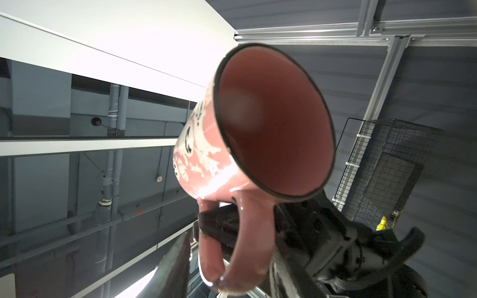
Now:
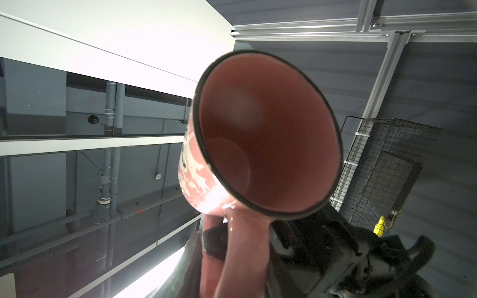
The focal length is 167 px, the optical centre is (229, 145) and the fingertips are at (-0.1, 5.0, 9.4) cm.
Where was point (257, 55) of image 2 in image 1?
[265, 49]
